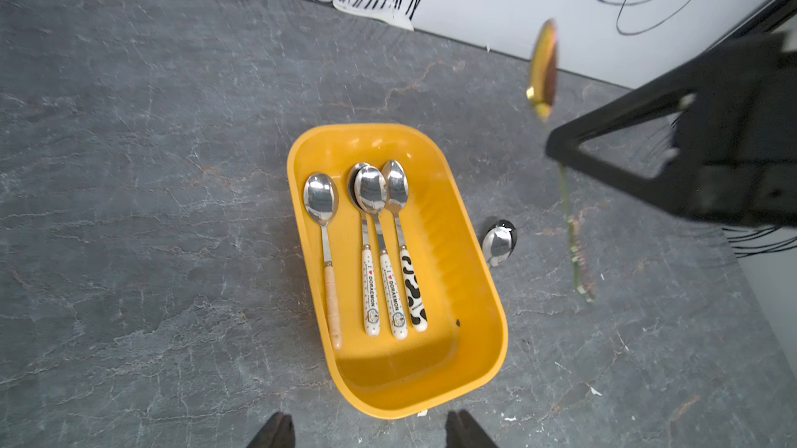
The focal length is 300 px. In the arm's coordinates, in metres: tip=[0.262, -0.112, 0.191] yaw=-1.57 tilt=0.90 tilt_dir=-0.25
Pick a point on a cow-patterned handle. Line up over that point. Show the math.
Cow-patterned handle: at (408, 273)
Spot straight below the gripper: (306, 400)
Offset right in the image ~ 0.097 m
Offset up in the image ~ 0.114 m
Image right, in the arm's axes = (cos(yaw), sin(yaw)) = (cos(-1.57), sin(-1.57)) = (0.001, -1.000)
Image up, in the arm's axes = (-sin(yaw), cos(yaw)) = (1.000, 0.001)
Move = offset right * image right + offset up * image up = 0.097 * (0.001, -1.000) + 0.114 * (1.000, 0.001) = (0.114, -0.097) m
Target = tip + move = (0.262, -0.112) + (0.114, -0.097) = (0.376, -0.209) m
Distance to move = sqrt(0.114**2 + (-0.097)**2) = 0.150 m
Lined up before moving (within 0.02 m)? 0.150 >= 0.02, so no
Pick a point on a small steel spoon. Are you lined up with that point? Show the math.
Small steel spoon: at (370, 184)
Spot straight below the gripper: (306, 400)
Offset right in the image ~ 0.049 m
Offset up in the image ~ 0.199 m
Image right, in the arm's axes = (cos(yaw), sin(yaw)) = (cos(-1.57), sin(-1.57)) = (0.001, -1.000)
Image up, in the arm's axes = (-sin(yaw), cos(yaw)) = (1.000, 0.001)
Move = offset right * image right + offset up * image up = 0.049 * (0.001, -1.000) + 0.199 * (1.000, 0.001) = (0.199, -0.049) m
Target = tip + move = (0.262, -0.112) + (0.199, -0.049) = (0.461, -0.161) m
Distance to move = sqrt(0.199**2 + (-0.049)**2) = 0.205 m
Lined up (within 0.02 m)? 0.205 >= 0.02, so no
